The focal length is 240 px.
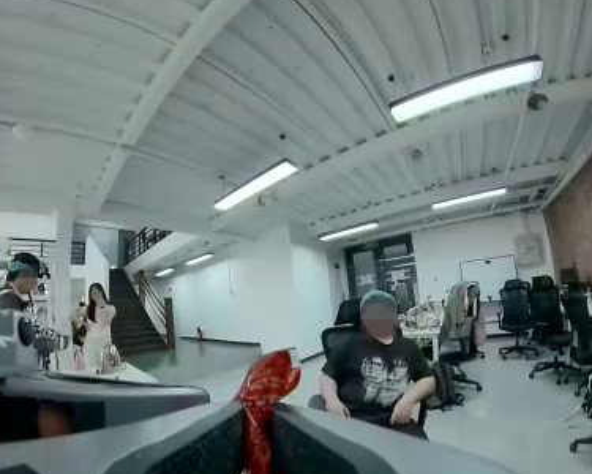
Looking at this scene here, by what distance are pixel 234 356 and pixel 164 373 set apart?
1464 mm

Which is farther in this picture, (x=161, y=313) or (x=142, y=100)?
(x=161, y=313)

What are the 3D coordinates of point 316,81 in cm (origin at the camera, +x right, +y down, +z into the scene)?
(19.0, -128.1, 188.7)

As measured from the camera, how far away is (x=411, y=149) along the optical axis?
289.8 cm

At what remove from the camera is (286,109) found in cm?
216.2

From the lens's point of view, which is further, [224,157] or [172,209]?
[172,209]

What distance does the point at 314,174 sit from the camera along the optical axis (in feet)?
10.167

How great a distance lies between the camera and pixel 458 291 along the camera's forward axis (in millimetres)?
2498

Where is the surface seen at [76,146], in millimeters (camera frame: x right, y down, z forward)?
(-2126, -1046, 1824)

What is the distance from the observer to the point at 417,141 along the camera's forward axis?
96.82 inches

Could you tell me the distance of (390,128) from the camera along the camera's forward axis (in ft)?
8.307

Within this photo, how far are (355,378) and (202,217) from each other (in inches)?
151.90

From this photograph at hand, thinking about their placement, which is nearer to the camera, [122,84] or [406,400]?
[406,400]

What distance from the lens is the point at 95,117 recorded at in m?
1.628

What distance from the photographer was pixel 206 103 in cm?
191.1

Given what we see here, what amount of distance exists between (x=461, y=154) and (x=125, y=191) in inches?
179.46

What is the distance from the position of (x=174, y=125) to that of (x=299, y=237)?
130.92 inches
